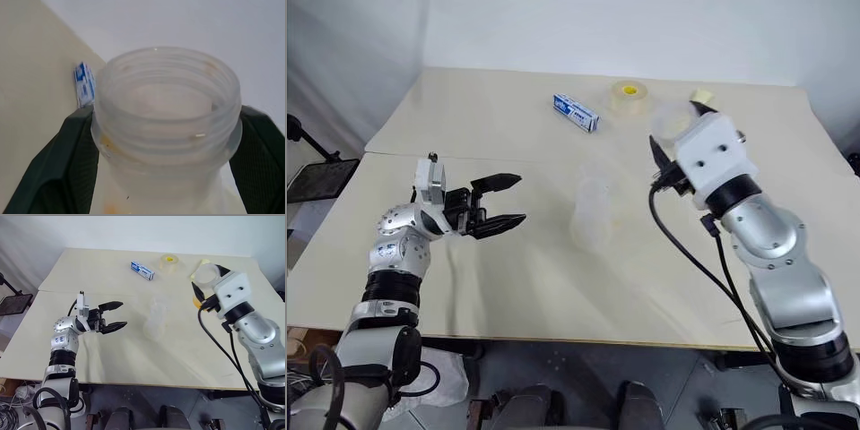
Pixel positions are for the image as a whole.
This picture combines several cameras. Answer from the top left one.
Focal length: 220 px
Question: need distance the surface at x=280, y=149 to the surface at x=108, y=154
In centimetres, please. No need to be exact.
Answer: 5 cm

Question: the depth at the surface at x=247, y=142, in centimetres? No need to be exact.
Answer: 7 cm

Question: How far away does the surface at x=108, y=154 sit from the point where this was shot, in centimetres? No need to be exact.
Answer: 8 cm

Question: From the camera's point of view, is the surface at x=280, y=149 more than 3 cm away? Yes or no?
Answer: yes

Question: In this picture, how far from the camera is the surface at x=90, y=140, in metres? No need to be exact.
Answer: 0.08 m

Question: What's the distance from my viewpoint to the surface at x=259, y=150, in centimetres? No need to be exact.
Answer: 7 cm

